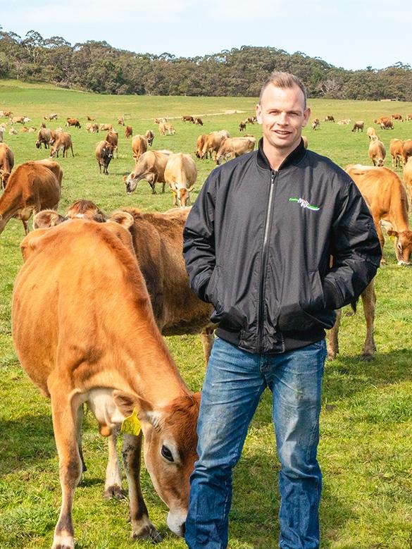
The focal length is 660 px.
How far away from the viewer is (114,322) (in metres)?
4.08

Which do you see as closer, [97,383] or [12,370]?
[97,383]

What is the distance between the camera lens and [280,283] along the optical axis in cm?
346

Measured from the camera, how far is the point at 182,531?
3773 mm

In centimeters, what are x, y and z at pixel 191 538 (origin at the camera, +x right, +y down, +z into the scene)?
(-8, 147, 367)

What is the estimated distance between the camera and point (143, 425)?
3.78 m

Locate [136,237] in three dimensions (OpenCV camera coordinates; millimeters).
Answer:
(-710, -373, 6695)

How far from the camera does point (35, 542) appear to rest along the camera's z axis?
15.5ft

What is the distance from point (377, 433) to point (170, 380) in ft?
11.9

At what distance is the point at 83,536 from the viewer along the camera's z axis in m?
4.83

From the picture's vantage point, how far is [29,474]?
5758 millimetres

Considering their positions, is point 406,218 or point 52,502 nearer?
point 52,502

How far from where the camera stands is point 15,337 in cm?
543

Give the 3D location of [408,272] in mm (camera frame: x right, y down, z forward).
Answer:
(4251, -44, 13836)

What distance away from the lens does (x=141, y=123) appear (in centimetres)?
6500

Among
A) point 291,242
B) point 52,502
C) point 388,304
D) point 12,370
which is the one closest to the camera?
point 291,242

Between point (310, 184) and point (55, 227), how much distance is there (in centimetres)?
253

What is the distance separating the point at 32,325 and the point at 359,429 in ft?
11.8

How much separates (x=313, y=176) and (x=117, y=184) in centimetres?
2501

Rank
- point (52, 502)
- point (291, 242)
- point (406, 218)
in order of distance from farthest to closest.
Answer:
point (406, 218) → point (52, 502) → point (291, 242)

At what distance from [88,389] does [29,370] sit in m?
1.05

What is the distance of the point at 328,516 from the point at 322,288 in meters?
2.50

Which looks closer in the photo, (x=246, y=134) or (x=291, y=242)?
(x=291, y=242)
